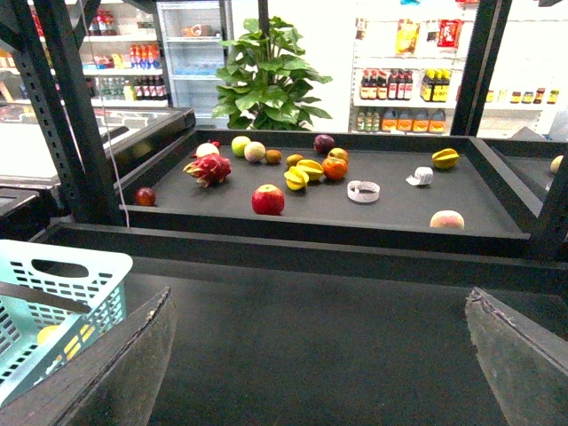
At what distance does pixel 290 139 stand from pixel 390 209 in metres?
0.636

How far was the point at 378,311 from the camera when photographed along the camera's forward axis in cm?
70.8

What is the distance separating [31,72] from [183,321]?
0.587 meters

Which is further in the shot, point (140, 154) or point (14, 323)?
point (140, 154)

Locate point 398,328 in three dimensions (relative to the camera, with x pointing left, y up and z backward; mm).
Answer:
(-217, -212, -669)

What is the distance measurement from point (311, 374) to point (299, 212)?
21.69 inches

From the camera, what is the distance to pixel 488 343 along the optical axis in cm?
9.0

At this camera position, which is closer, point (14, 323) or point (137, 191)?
point (14, 323)

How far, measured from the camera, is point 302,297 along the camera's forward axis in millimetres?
745

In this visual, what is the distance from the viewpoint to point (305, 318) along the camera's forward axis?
2.281ft

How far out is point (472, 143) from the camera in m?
1.406

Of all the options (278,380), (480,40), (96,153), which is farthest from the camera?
(480,40)

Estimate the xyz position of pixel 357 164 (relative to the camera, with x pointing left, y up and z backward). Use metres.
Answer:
(-0.288, 0.208, -1.393)

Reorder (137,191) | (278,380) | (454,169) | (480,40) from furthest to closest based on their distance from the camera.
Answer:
(480,40) → (454,169) → (137,191) → (278,380)

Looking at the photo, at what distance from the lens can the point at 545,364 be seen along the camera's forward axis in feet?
0.238

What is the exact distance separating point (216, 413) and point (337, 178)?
0.897 meters

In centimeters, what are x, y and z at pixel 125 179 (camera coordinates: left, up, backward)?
(48.5, 11.5, -107.7)

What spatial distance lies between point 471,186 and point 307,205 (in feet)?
1.923

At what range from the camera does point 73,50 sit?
729mm

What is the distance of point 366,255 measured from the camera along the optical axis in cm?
76.0

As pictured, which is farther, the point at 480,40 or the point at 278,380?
the point at 480,40

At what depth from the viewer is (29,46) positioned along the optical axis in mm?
683

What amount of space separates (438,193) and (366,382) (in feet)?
2.564
